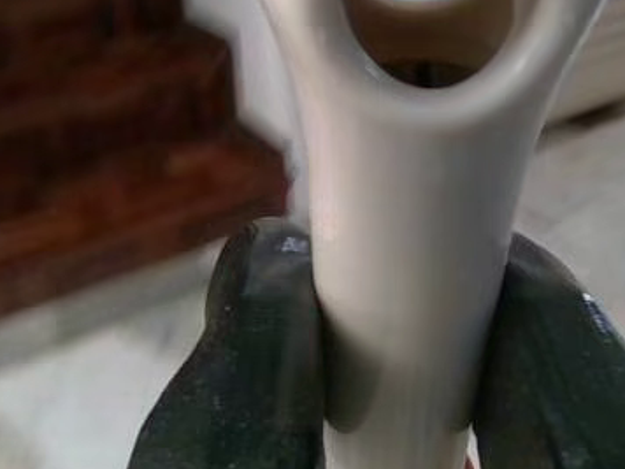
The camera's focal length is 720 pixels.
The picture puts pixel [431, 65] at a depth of 6.9 centimeters.
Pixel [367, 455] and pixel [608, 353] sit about 3.5 centimeters from each other.
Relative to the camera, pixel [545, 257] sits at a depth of 8.7 centimeters.
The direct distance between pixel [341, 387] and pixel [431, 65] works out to 3.9 centimeters.
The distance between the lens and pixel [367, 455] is 9.2 centimeters.
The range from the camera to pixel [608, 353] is 7.0 centimeters.
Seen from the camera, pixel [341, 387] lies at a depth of 8.5 centimeters.
